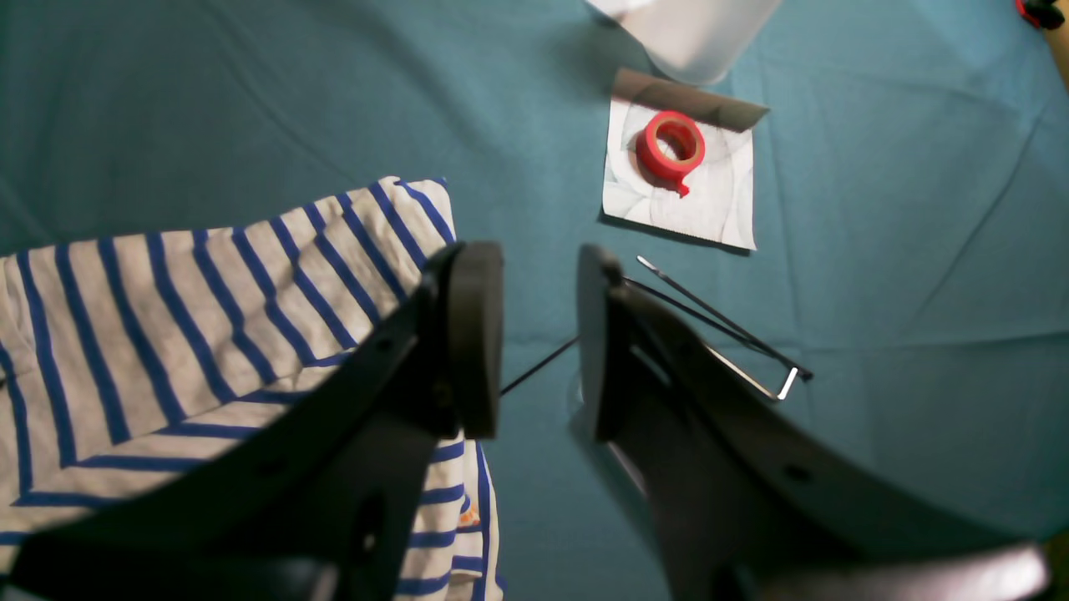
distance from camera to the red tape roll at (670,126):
33.0 cm.
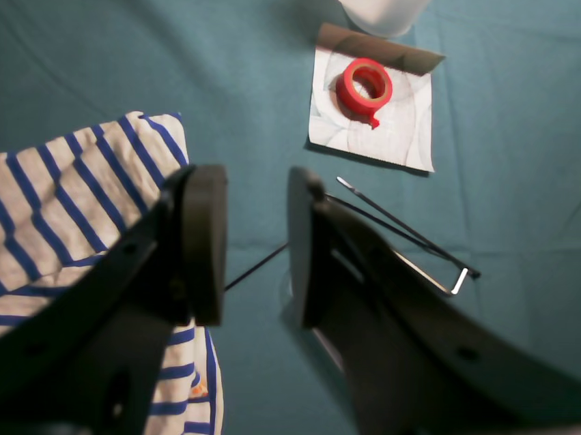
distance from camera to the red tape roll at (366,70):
33.0 cm.
